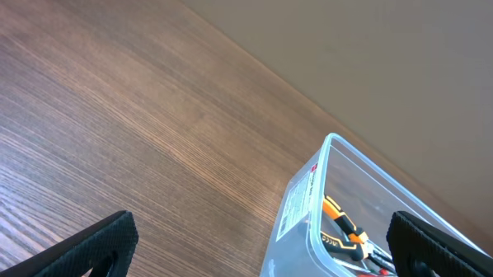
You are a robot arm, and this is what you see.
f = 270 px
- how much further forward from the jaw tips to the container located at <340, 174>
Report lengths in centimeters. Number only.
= 21.4
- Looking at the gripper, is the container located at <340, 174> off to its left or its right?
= right
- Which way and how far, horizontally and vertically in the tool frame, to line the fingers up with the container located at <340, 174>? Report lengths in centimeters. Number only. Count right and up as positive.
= [9.7, -13.1]
